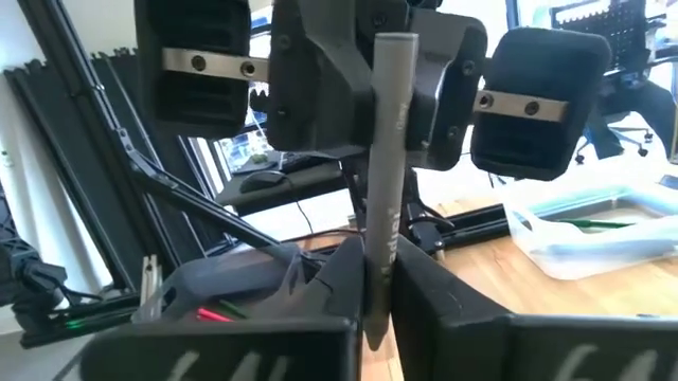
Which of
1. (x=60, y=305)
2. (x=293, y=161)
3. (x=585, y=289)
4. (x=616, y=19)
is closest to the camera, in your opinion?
(x=585, y=289)

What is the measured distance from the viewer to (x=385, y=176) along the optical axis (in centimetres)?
8.3

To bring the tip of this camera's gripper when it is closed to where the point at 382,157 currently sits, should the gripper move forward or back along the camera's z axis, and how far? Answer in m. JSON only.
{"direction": "back", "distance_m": 0.028}

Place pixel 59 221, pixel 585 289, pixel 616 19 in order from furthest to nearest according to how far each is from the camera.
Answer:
1. pixel 59 221
2. pixel 616 19
3. pixel 585 289

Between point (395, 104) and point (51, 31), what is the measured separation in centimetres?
52.0

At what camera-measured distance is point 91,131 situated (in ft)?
1.472

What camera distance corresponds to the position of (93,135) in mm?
450

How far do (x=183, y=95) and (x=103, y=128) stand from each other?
0.404m

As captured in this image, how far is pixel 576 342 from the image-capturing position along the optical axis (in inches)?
1.37

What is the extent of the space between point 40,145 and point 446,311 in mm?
3197

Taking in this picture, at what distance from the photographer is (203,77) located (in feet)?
0.448

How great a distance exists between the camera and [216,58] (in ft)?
0.438

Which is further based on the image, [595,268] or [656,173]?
[656,173]

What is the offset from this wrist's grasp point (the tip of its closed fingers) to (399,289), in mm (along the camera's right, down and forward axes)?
(2, 5, -28)

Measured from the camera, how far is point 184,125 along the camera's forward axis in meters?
0.139

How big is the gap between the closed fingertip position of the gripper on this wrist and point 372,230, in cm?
2.4

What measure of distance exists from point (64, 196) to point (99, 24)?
4.403 ft

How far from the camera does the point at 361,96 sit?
0.078 metres

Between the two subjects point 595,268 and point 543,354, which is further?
point 595,268

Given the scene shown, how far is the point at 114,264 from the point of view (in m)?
2.589

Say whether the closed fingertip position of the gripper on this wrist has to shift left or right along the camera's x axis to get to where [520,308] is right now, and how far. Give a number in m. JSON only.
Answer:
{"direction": "right", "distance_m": 0.184}

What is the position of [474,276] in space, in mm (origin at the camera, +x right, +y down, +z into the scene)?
(170, 113, 451)

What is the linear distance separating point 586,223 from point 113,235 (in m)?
2.923

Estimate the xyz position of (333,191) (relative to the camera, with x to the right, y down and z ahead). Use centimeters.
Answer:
(-3.1, 0.1, 89.7)

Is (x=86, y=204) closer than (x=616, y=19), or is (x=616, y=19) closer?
(x=616, y=19)

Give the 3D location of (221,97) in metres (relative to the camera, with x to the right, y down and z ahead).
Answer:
(-0.050, -0.038, 0.139)

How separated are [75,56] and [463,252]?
578 millimetres
